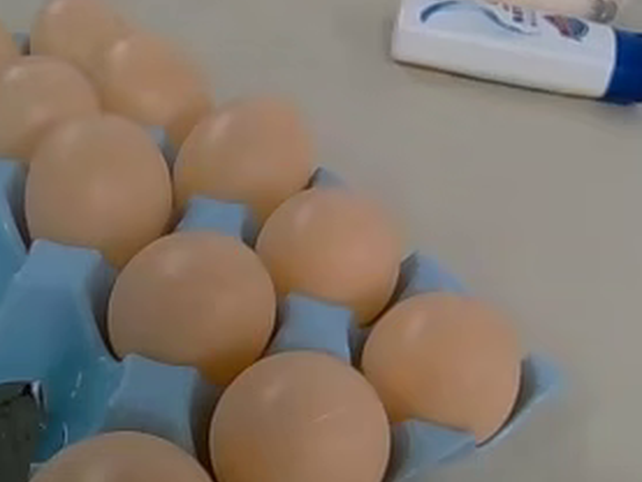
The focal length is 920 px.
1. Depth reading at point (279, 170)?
24.5 cm
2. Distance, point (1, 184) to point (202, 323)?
7.2 cm
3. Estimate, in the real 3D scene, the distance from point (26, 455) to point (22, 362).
10.3 cm
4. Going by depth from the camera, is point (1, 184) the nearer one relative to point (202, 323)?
No
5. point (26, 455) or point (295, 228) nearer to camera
Point (26, 455)
